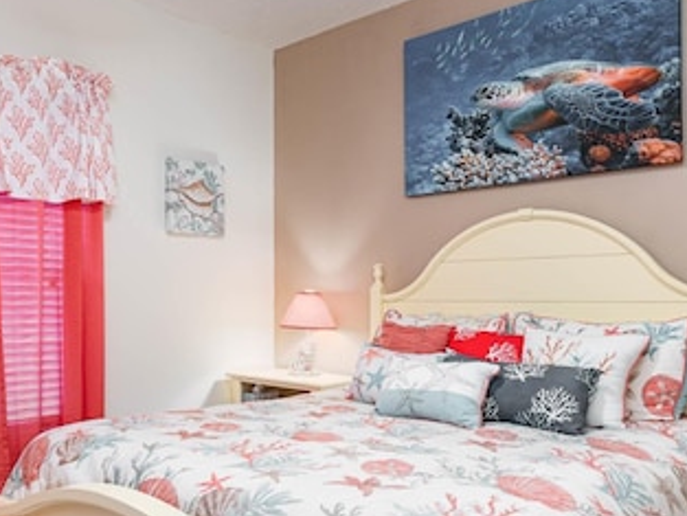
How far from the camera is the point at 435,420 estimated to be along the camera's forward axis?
7.42ft

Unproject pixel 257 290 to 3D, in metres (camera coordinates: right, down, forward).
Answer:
(-0.51, 0.19, 3.93)

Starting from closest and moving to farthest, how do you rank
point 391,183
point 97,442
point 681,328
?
point 97,442
point 681,328
point 391,183

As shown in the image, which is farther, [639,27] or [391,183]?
[391,183]

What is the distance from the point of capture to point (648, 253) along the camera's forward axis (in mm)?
2871

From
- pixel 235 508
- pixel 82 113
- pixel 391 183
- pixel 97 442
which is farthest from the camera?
pixel 391 183

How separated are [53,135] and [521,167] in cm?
203

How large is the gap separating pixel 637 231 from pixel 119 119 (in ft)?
7.55

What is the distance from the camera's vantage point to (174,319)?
3446 millimetres

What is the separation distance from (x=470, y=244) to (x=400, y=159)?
24.6 inches

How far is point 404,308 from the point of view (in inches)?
133

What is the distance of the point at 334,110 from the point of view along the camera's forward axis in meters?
3.83

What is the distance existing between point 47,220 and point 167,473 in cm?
176

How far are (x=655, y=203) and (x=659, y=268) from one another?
272 mm

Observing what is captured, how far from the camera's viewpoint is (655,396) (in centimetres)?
238

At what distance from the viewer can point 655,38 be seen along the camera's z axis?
2892 mm

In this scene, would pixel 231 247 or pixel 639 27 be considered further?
pixel 231 247

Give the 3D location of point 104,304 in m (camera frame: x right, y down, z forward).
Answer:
(-1.14, 0.22, 3.09)

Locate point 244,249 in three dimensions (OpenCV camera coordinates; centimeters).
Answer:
(-58, -5, 387)

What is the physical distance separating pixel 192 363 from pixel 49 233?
106 centimetres

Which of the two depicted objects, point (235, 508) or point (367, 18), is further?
point (367, 18)

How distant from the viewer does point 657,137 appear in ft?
9.43

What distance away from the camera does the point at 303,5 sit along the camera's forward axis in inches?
139
